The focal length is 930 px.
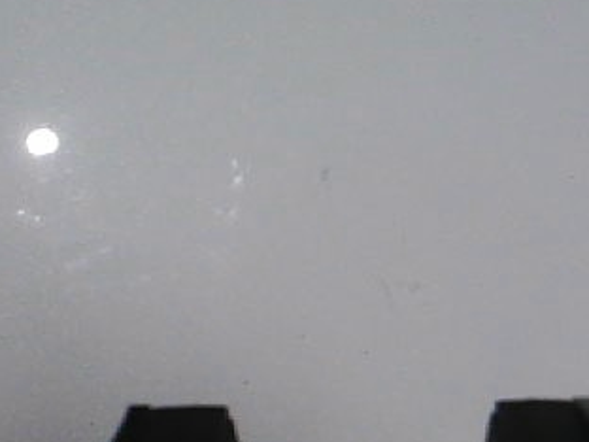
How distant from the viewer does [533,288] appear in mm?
378

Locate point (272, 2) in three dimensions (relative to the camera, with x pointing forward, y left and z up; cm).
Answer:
(43.7, 1.0, 10.2)

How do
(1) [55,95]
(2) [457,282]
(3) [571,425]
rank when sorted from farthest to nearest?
1. (1) [55,95]
2. (2) [457,282]
3. (3) [571,425]

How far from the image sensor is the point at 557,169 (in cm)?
40.5

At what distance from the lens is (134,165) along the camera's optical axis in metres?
0.392

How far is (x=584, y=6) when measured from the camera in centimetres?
45.0

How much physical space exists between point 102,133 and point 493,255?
0.565 feet

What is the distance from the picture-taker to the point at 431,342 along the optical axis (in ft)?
1.193

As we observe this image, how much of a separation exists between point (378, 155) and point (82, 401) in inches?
6.24

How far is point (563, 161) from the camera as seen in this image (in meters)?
0.407

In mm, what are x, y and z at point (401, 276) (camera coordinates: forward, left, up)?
(376, -43, -23)

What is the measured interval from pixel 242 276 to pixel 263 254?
0.043 ft

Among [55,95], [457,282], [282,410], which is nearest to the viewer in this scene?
[282,410]

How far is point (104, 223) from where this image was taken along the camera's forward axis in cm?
37.8

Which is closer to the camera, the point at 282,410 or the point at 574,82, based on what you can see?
the point at 282,410

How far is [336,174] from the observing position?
0.396 m

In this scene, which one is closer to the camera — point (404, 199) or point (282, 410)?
point (282, 410)

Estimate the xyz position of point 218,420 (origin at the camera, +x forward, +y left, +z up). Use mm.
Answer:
(107, 9, -23)

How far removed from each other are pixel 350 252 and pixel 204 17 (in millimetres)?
134

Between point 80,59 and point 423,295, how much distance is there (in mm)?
182

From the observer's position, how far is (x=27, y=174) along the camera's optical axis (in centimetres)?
38.6

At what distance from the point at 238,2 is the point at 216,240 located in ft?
0.407

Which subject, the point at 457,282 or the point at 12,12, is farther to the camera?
the point at 12,12
